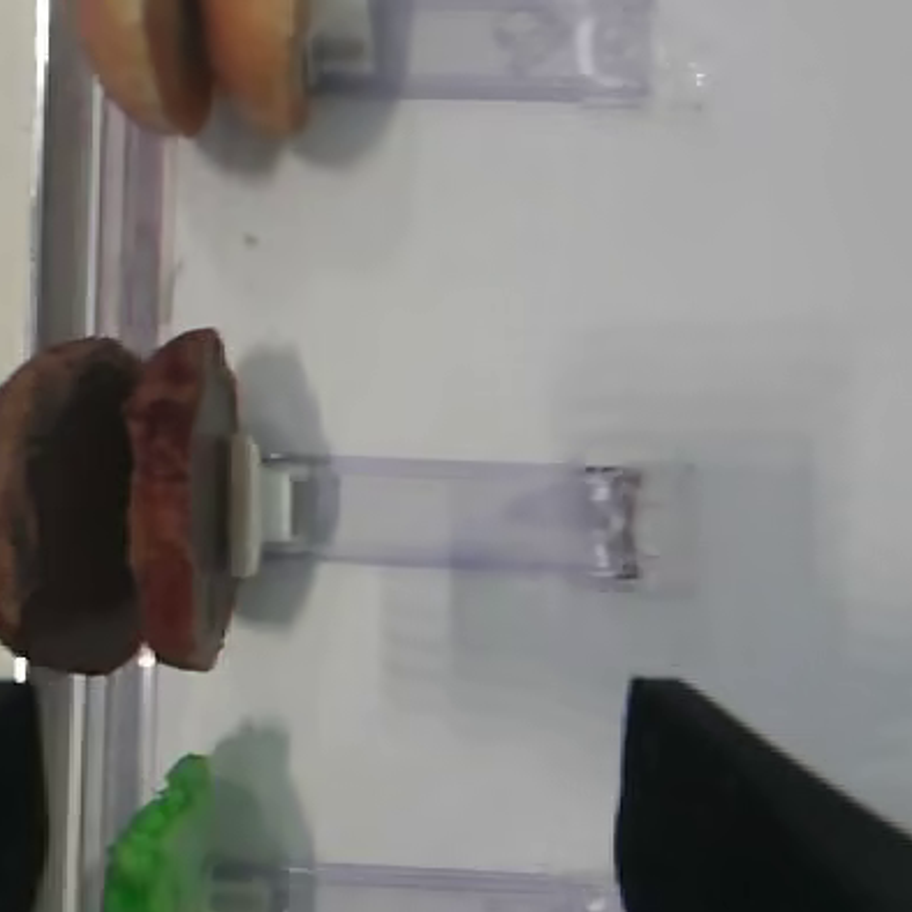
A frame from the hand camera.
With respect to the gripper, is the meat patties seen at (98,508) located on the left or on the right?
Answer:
Looks like left.
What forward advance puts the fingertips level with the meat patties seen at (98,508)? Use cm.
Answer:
17.4 centimetres more.
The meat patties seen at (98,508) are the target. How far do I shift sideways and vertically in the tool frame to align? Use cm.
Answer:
Go 6.0 centimetres to the left and 3.9 centimetres down.
